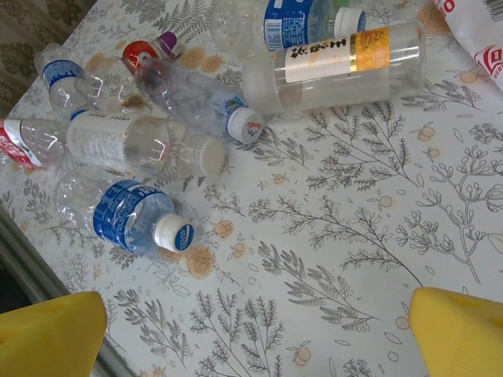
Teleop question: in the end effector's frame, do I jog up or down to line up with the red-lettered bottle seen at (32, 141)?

Go down.

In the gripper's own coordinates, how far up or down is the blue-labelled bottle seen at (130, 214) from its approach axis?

It's 6.1 cm down.

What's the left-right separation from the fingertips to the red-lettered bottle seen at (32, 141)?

Roughly 28.3 cm to the left.

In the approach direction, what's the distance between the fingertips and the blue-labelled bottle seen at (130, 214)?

Close to 16.2 cm.

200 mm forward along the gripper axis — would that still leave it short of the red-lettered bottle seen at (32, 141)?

yes

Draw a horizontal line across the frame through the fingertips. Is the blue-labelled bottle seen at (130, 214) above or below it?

In the frame, the blue-labelled bottle seen at (130, 214) is above the fingertips.

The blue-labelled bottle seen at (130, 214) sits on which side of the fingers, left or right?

It's left for the blue-labelled bottle seen at (130, 214).

